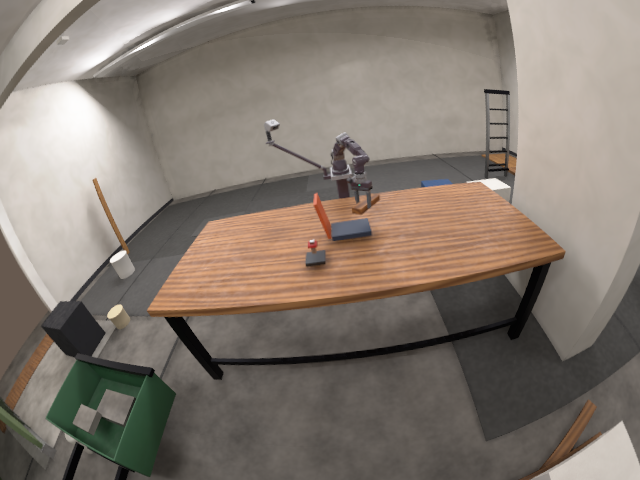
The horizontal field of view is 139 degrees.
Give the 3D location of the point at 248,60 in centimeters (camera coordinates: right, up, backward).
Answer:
(-146.0, 366.6, -439.3)

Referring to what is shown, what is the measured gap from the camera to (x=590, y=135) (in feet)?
2.523

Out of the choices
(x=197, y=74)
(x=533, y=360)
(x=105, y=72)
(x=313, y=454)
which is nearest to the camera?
(x=313, y=454)

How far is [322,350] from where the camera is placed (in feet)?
5.755

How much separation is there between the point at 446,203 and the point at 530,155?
0.745 m

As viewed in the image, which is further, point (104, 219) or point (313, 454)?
point (104, 219)

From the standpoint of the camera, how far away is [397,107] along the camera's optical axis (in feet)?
16.046

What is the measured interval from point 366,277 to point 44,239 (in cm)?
436.7

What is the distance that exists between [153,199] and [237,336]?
4835 millimetres

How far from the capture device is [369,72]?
4531mm

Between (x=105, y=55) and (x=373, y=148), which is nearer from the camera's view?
(x=105, y=55)

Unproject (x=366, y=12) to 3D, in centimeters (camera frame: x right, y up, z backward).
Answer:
(92.7, 453.7, -383.2)

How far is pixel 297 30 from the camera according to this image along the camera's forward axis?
4.079 m

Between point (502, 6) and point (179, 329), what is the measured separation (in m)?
7.012

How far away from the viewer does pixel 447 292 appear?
1.957 meters

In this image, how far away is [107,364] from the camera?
1.117 meters

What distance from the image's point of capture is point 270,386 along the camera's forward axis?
1.551m

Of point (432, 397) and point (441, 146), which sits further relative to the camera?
point (441, 146)

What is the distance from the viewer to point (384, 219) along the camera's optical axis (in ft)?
5.225

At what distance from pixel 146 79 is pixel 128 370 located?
6285 mm

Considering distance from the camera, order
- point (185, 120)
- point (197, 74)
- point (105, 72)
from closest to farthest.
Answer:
point (105, 72), point (197, 74), point (185, 120)

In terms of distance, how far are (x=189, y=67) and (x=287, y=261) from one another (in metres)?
5.541

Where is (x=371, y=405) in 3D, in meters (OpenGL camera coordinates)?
(0.304, -0.977, -1.329)
